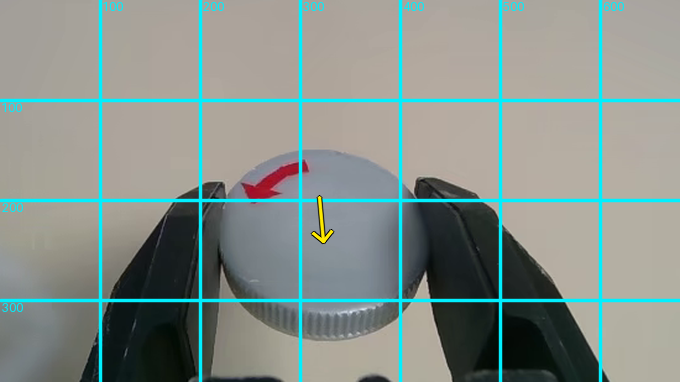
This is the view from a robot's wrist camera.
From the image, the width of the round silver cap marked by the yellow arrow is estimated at 47 millimeters.
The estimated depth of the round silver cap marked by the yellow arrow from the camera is 109 millimeters.
